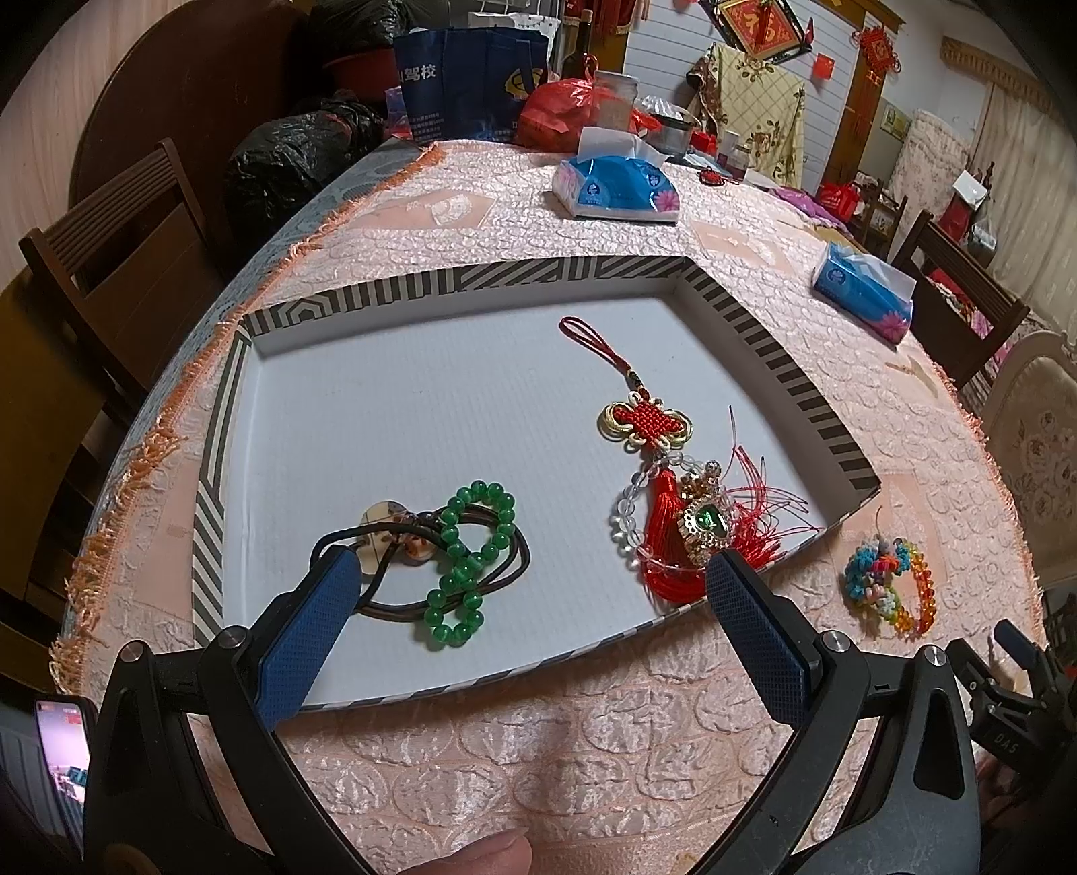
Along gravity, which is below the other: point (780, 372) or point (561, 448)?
point (561, 448)
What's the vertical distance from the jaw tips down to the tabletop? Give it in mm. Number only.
45
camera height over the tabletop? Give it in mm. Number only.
169
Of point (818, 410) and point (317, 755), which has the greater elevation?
point (818, 410)
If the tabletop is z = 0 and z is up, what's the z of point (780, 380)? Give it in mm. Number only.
22
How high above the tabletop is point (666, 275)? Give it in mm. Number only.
22
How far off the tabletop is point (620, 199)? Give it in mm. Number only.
24
